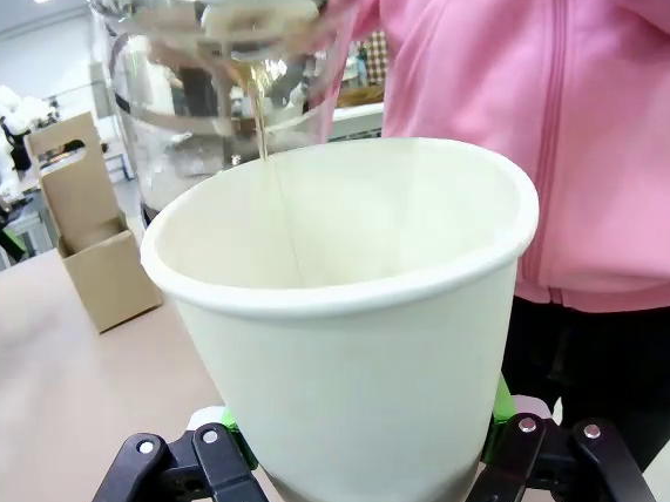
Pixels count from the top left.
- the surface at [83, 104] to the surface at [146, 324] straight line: 623.6 cm
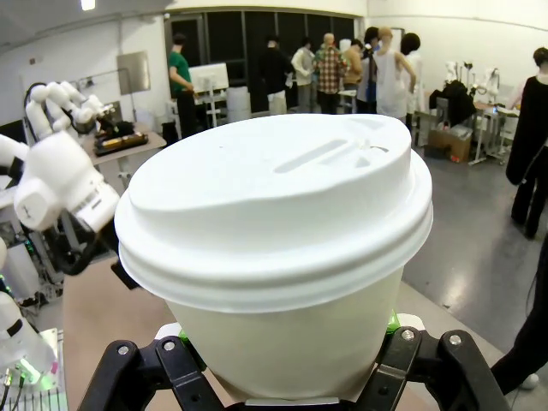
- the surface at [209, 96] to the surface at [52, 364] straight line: 505.2 cm
